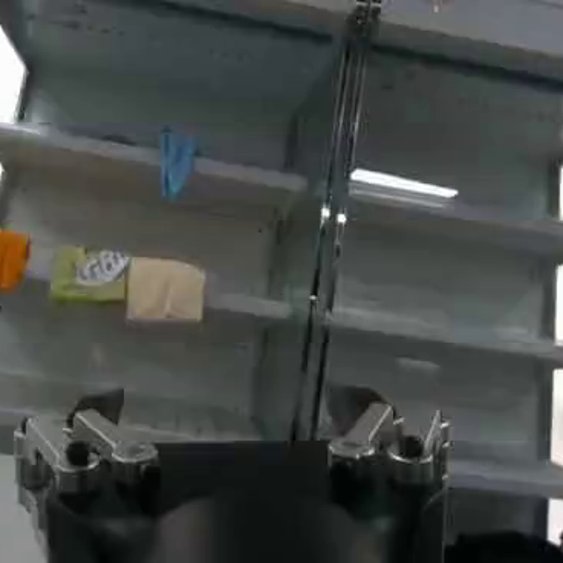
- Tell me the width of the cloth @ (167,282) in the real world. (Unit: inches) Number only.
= 7.4
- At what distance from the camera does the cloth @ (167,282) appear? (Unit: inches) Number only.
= 49.8
